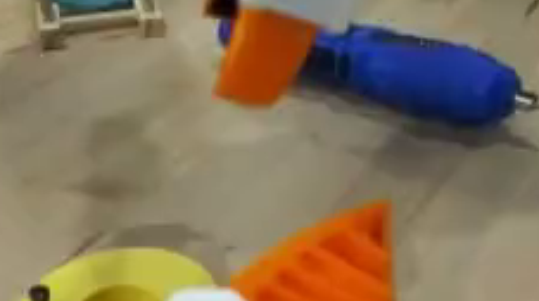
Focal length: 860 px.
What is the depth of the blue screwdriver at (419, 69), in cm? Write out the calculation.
Physical span: about 4.8 cm
Opposite edges: (410, 114), (427, 37)
Span in pixels = sqrt((427 - 410)^2 + (114 - 37)^2) = 79 px
Depth = focal length * physical span / span in pixels = 860 * 4.8 / 79 = 52.3 cm
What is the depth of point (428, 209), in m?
0.47
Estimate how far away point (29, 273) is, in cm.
41.3
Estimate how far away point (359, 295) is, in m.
0.16
